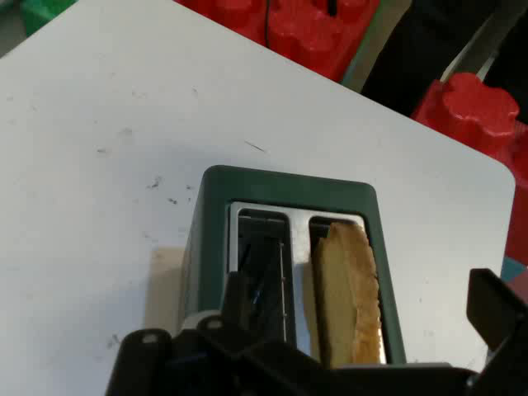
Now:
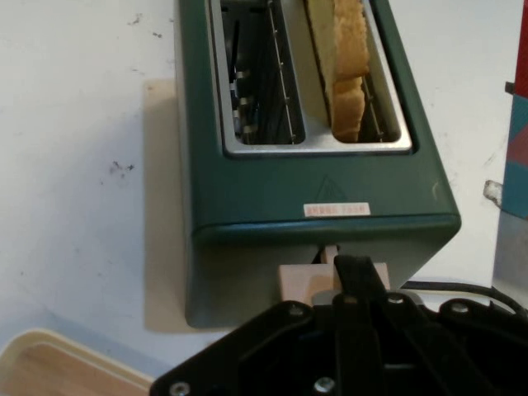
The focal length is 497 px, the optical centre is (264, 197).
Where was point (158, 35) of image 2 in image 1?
[174, 201]
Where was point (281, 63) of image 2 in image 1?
[285, 314]
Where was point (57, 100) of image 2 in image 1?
[69, 262]
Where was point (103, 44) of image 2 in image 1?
[122, 206]
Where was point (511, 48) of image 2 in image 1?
[497, 246]
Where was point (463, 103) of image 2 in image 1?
[448, 300]
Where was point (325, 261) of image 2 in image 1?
out of view
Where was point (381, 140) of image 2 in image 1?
out of view
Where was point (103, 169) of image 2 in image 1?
[102, 342]
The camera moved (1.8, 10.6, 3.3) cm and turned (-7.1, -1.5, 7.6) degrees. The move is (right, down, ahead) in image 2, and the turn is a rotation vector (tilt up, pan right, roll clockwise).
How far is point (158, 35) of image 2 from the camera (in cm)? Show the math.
Match in image 1: (174, 201)
Lens distortion: small
Without the rotation = (174, 201) rotated by (7.1, 1.5, -7.6) degrees = (184, 151)
Shift in y = 151 − 35 = 116 px
Pixels from centre = 151 − 197 = -46 px
Depth = (focal length × move down − pixels from centre × move ahead) / shift = (497 × 10.6 − (-46) × 3.3) / 116 = (5268.2 − (-151.8)) / 116 = 5420 / 116 = 46.7 cm
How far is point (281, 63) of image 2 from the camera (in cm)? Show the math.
Match in image 1: (285, 314)
Lens distortion: small
Without the rotation = (285, 314) rotated by (7.1, 1.5, -7.6) degrees = (308, 246)
Shift in y = 246 − 63 = 183 px
Pixels from centre = 246 − 197 = 49 px
Depth = (focal length × move down − pixels from centre × move ahead) / shift = (497 × 10.6 − 49 × 3.3) / 183 = (5268.2 − 161.7) / 183 = 5106.5 / 183 = 27.9 cm
